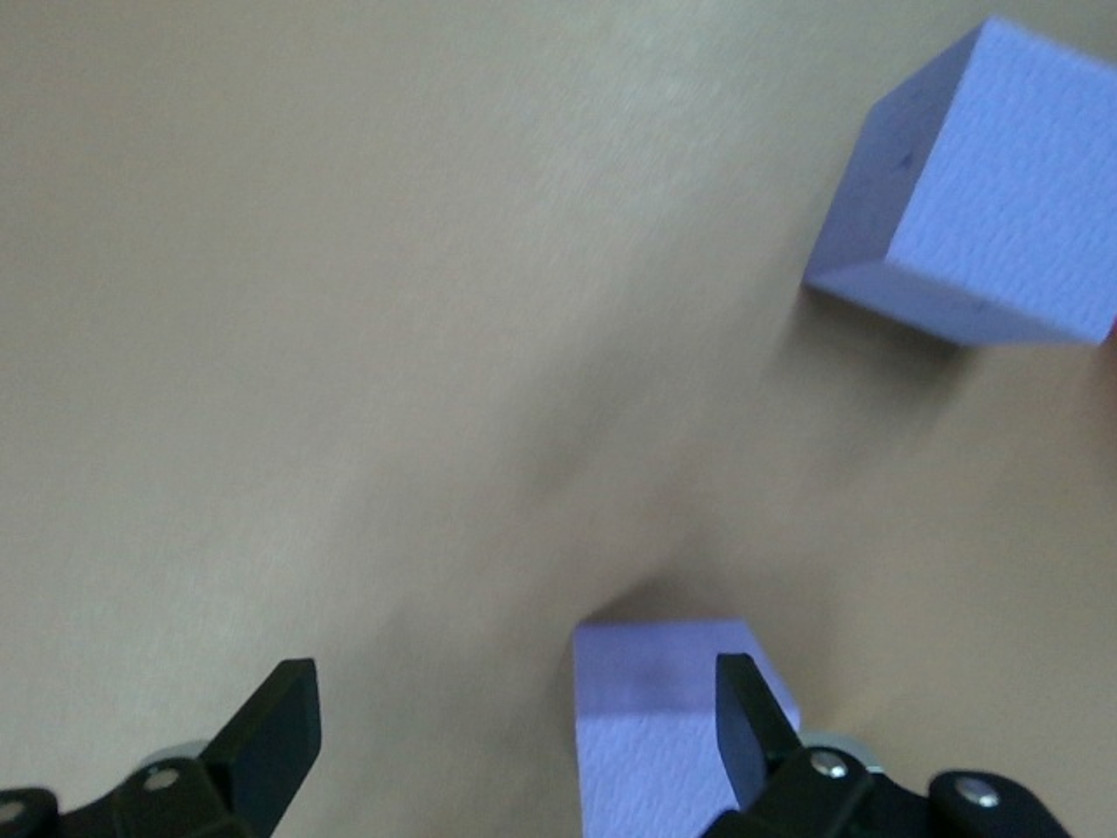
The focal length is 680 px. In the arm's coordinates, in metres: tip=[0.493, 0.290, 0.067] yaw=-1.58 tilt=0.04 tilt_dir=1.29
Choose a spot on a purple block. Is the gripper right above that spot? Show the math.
Purple block: pixel (971, 226)
Where the gripper would land: (538, 570)
Offset right in the picture ~ 0.111 m
Offset up in the picture ~ 0.105 m
Picture right, in the arm's axes = (cos(yaw), sin(yaw)) = (cos(-1.58), sin(-1.58)) = (-0.009, -1.000)
Picture up, in the arm's axes = (-sin(yaw), cos(yaw)) = (1.000, -0.009)
Move = offset right * picture right + offset up * picture up = 0.111 * (-0.009, -1.000) + 0.105 * (1.000, -0.009) = (0.104, -0.112) m
Goal = tip + move = (0.493, 0.290) + (0.104, -0.112) = (0.597, 0.178) m
Distance to move = sqrt(0.104**2 + (-0.112)**2) = 0.153 m
Lined up (within 0.02 m)? 0.153 >= 0.02, so no
